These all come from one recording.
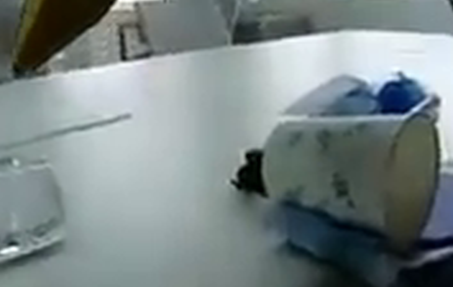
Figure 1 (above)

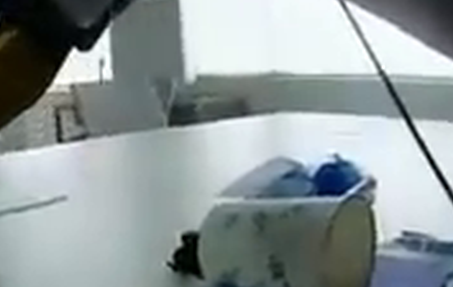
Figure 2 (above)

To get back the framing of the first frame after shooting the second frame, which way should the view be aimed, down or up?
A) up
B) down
B
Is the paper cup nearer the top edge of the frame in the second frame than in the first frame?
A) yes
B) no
B
